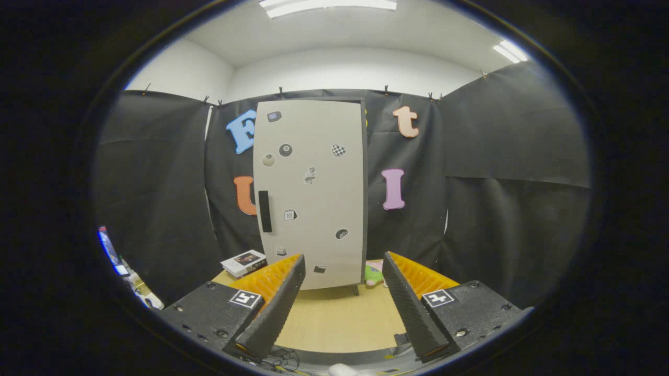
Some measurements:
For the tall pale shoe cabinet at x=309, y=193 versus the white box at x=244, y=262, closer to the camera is the tall pale shoe cabinet.
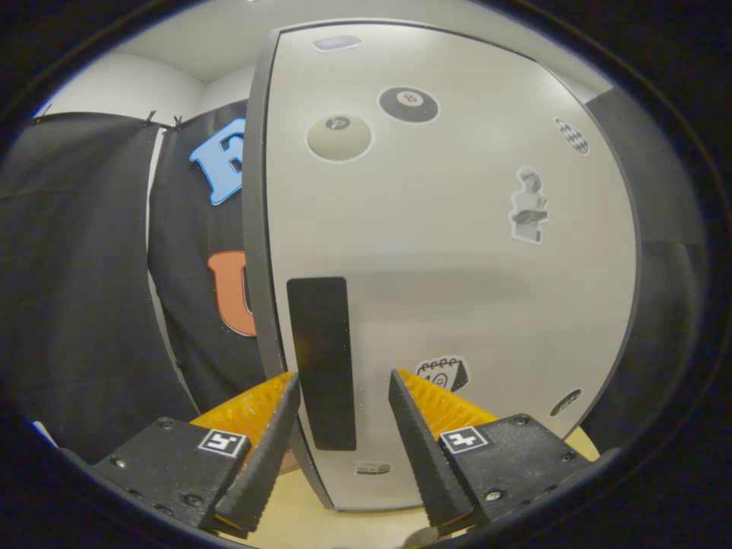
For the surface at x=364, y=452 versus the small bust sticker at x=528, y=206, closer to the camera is the small bust sticker at x=528, y=206.
